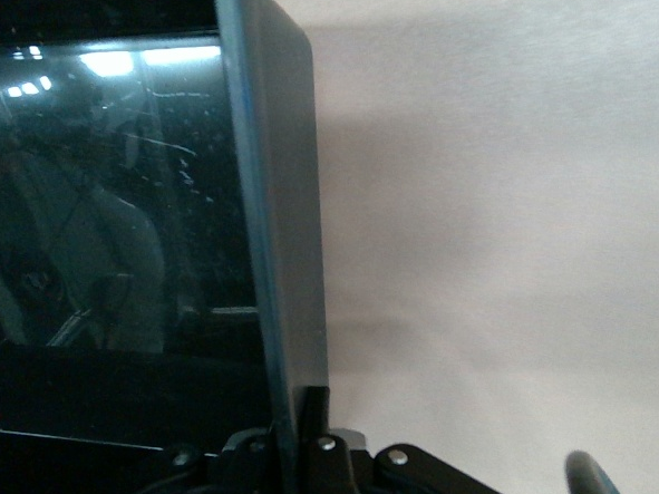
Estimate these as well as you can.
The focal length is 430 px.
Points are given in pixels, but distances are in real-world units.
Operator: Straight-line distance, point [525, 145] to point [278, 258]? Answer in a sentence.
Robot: As the crow flies, point [525, 145] to point [278, 258] is 12.2 centimeters.
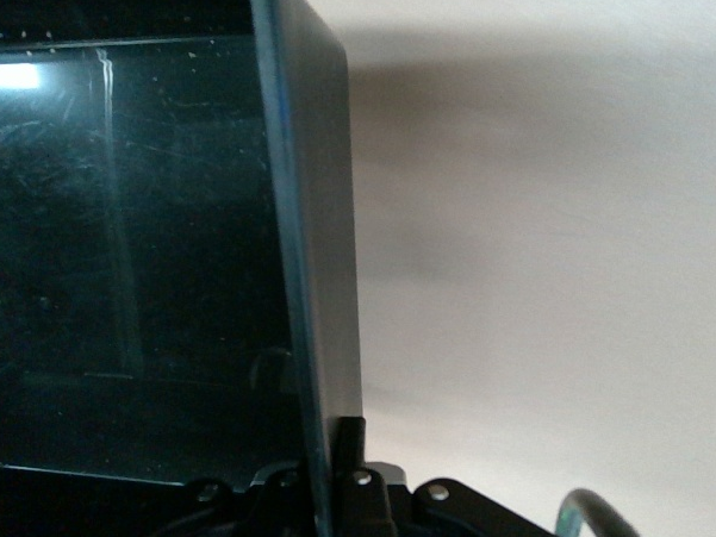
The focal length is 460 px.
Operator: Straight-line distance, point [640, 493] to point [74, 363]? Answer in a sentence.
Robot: As the crow flies, point [640, 493] to point [74, 363] is 36.2 centimeters.
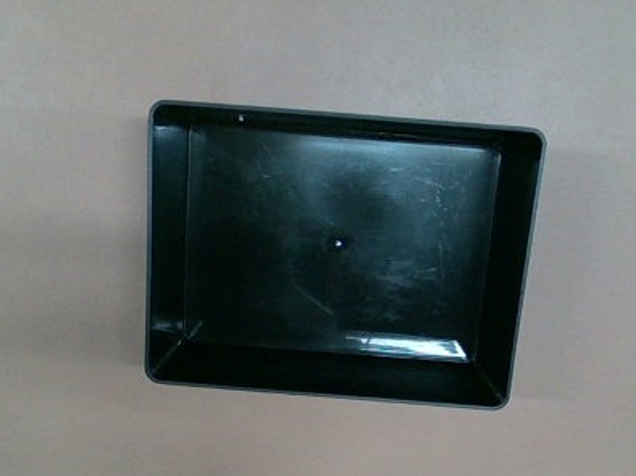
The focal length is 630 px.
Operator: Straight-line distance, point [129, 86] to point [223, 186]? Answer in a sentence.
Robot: As the crow flies, point [129, 86] to point [223, 186] is 12.9 centimeters.
